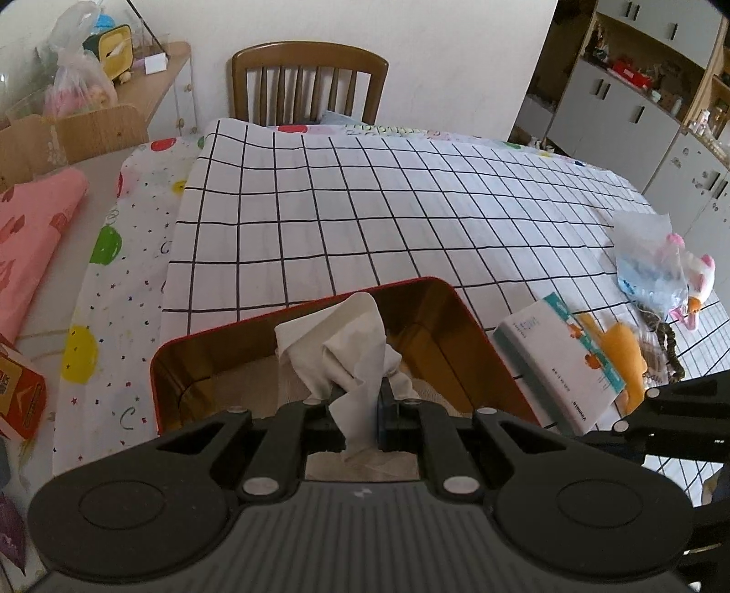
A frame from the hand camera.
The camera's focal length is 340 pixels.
I'd like the distance from the camera to the crumpled white cloth at pixel (340,346). Use millimeters. Tell me briefly. Around 137 millimetres.
Estimate depth: the white tissue pack at pixel (561,360). Use millimeters. Answer in a sentence. The depth is 238 millimetres.
What is the distance between the camera and the chair at pixel (310,82)? Use millimeters. Answer in a sentence. It's 892 millimetres away.
In this image, which is closer: the red tin box at pixel (461,305) or the checked cloth at pixel (365,205)? Answer in a sentence. The red tin box is closer to the camera.
Compared with the orange soft toy at pixel (620,351), is point (502,233) closer to the camera? nope
How far is the orange soft toy at pixel (620,351) away from the red tin box at pixel (461,305)? Use millimeters. Answer in a sentence. It's about 191 millimetres.
Can you tell how far point (189,360) is from the camera? Use millimeters. Answer in a sentence. It's about 173 millimetres away.
Which has more distance from the camera: point (116,325) or point (468,187)? Answer in a sentence. Point (468,187) is deeper.
